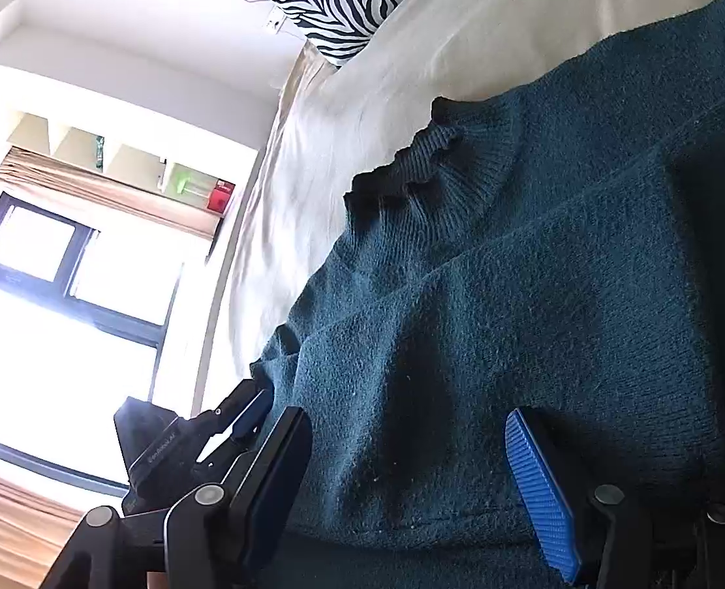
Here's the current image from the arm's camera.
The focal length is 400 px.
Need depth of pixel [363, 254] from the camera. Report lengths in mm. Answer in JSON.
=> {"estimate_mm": 281}
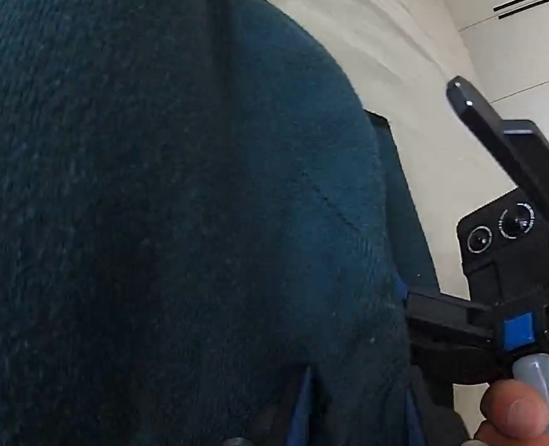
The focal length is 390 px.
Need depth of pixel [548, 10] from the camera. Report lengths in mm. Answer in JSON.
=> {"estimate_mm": 1434}
